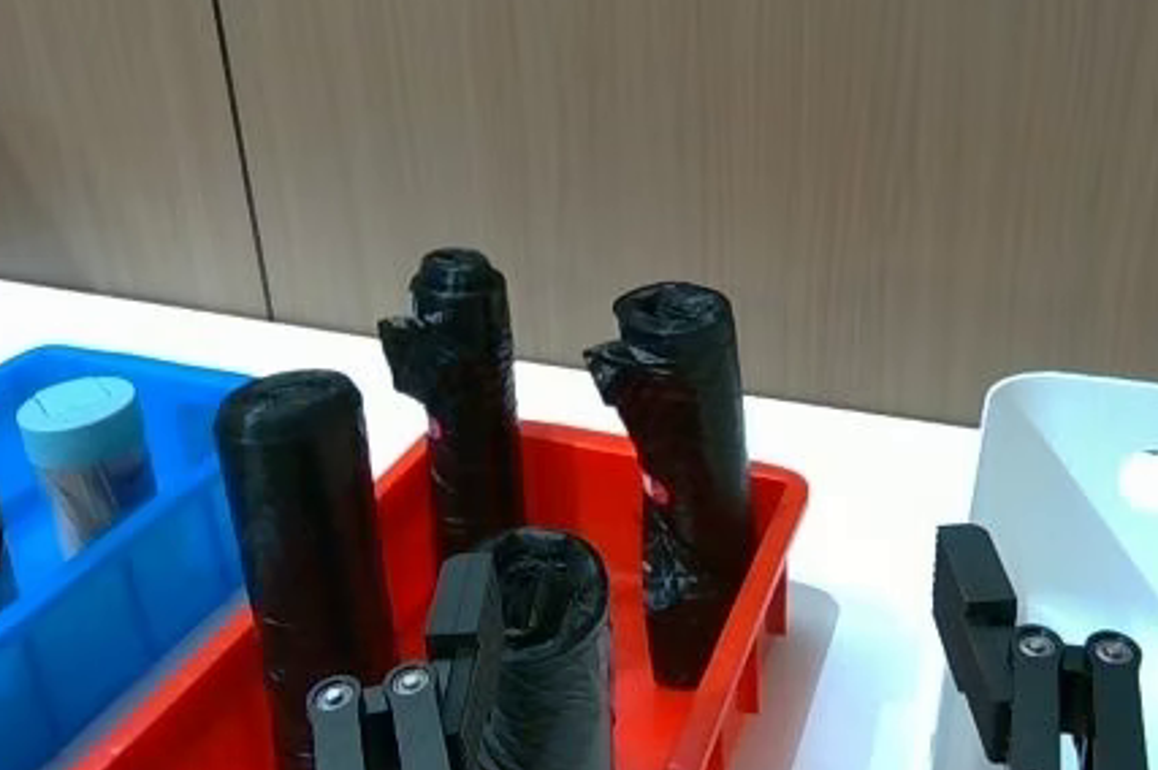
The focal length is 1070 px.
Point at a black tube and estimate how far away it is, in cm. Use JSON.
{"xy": [291, 432], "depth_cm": 32.5}
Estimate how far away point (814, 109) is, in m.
0.587
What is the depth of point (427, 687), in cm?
13.5
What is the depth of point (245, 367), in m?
0.703
